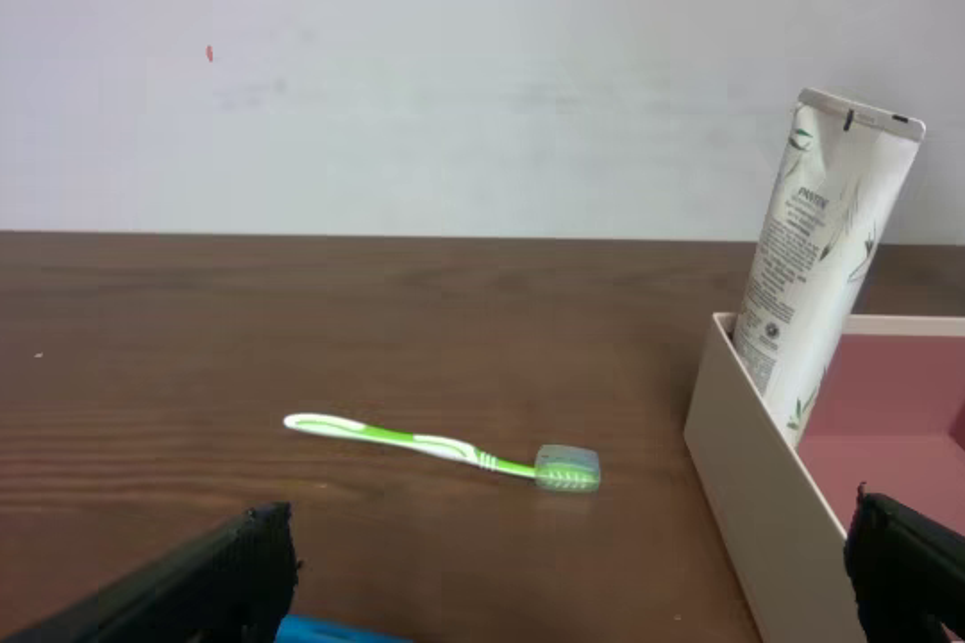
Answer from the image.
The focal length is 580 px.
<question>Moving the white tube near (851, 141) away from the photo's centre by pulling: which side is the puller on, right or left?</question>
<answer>right</answer>
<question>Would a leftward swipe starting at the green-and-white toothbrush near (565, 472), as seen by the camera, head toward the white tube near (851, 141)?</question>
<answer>no</answer>
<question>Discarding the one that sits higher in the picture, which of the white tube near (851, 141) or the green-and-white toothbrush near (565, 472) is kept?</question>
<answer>the green-and-white toothbrush</answer>
